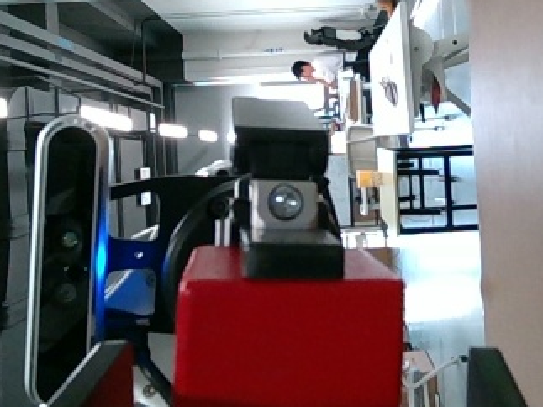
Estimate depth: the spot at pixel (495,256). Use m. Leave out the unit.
1.223

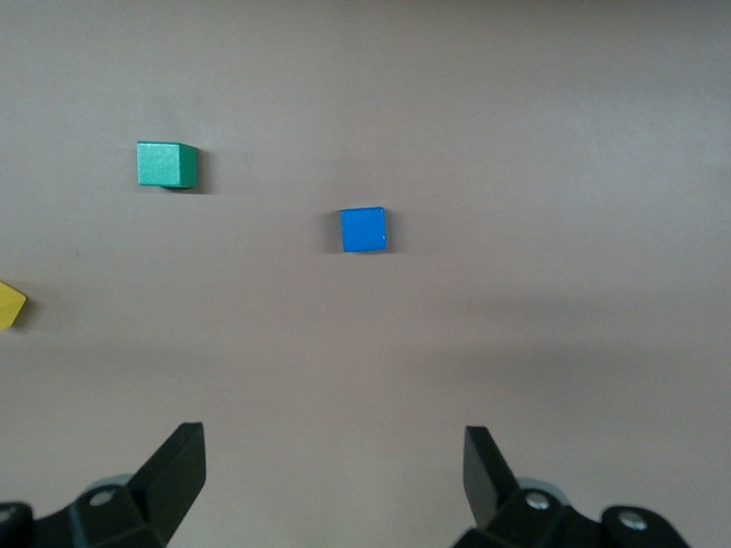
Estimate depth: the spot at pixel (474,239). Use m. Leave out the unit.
0.566

